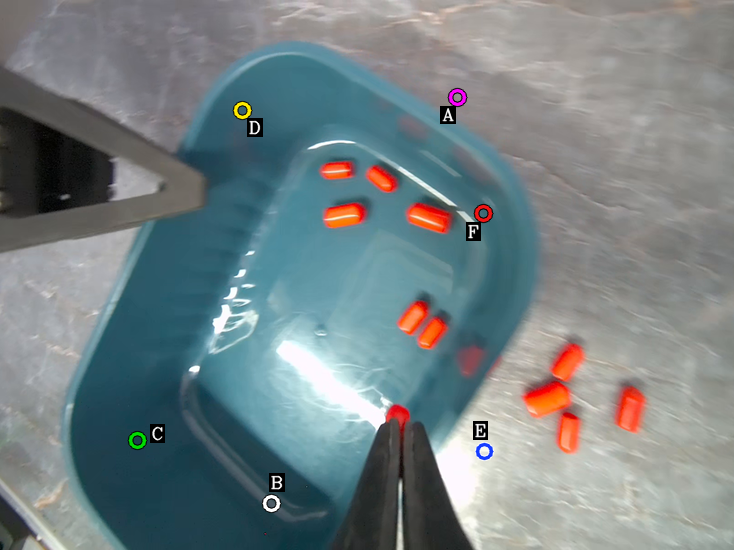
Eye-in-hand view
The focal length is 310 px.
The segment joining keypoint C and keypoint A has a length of 269 millimeters.
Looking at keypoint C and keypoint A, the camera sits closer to keypoint A.
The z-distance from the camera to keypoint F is 162 millimeters.
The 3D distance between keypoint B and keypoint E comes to 139 millimeters.
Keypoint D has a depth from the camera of 154 millimeters.
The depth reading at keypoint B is 207 millimeters.
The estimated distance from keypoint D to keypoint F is 131 millimeters.
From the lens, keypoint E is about 173 millimeters away.
